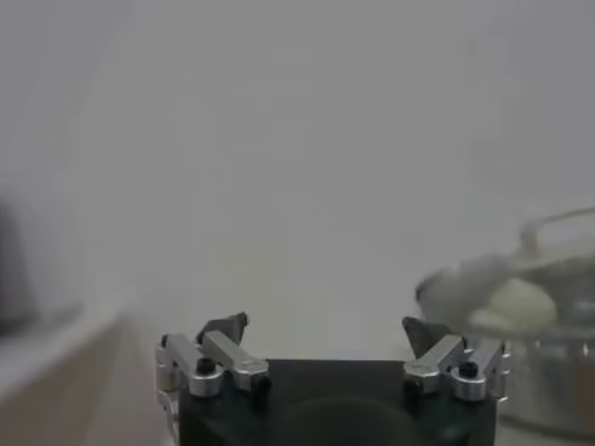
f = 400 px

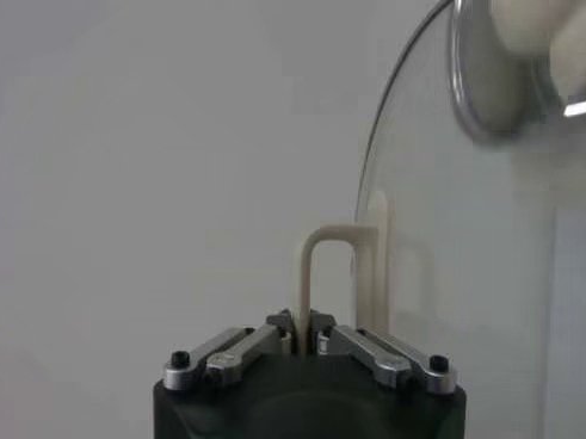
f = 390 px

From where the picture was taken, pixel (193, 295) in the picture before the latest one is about 71.1 cm away.
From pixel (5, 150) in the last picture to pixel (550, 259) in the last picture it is 80.4 cm.
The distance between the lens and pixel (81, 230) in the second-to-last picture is 71.4 cm.
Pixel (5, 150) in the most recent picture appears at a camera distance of 58.1 cm.
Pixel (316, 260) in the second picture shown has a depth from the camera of 56.3 cm.
